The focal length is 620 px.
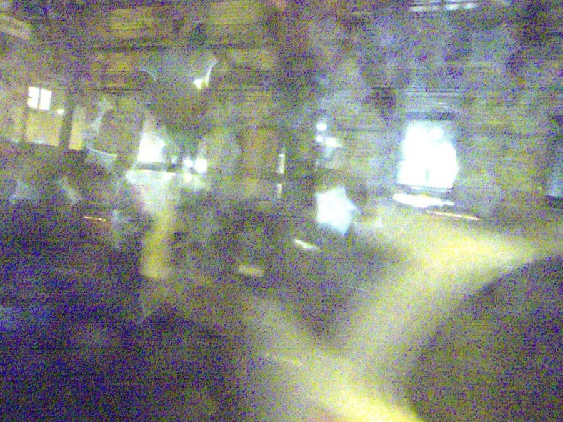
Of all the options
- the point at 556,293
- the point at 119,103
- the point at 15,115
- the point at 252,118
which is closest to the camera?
the point at 556,293

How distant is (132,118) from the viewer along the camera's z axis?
13.7m

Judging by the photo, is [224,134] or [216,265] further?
[224,134]

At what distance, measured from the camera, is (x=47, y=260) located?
9.94ft

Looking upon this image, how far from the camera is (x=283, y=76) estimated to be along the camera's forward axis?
8962mm

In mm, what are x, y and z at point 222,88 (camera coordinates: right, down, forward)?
(-1258, -2464, 12902)

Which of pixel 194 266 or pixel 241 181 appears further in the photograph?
pixel 241 181

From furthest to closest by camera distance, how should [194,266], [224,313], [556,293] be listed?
[194,266] → [224,313] → [556,293]

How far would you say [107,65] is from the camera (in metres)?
14.1

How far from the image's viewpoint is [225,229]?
27.7ft

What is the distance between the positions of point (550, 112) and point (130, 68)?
8451mm

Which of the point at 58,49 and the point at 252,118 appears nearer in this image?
the point at 58,49

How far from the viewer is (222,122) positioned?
1289 cm

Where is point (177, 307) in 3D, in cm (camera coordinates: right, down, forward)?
(-119, 106, 694)

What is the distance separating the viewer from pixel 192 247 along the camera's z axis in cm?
863

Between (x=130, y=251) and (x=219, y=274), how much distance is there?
5.02m

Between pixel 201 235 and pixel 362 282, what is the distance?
637 cm

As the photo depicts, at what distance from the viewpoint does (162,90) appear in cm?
1362

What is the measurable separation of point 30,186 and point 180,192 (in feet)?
18.4

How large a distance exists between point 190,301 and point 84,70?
926 cm

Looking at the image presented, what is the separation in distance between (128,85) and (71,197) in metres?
11.3

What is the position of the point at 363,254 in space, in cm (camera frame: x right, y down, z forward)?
(27, 14, 219)

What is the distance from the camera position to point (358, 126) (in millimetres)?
11766
